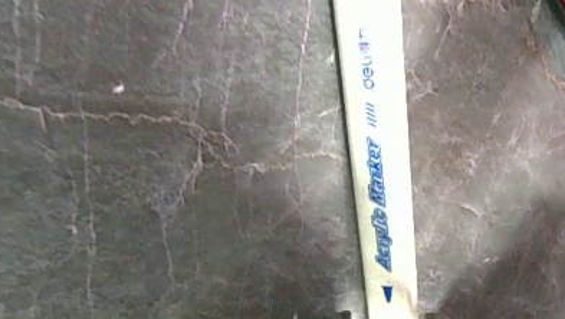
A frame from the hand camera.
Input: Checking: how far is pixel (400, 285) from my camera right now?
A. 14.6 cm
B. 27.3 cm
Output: A
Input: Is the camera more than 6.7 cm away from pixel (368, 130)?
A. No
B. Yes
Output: B
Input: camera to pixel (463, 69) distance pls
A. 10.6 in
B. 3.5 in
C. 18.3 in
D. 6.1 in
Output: D
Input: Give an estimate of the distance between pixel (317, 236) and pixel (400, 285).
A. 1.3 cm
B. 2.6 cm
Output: B
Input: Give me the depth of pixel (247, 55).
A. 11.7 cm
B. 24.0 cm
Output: A
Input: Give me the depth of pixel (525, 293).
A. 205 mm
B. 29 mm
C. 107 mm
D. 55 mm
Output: A
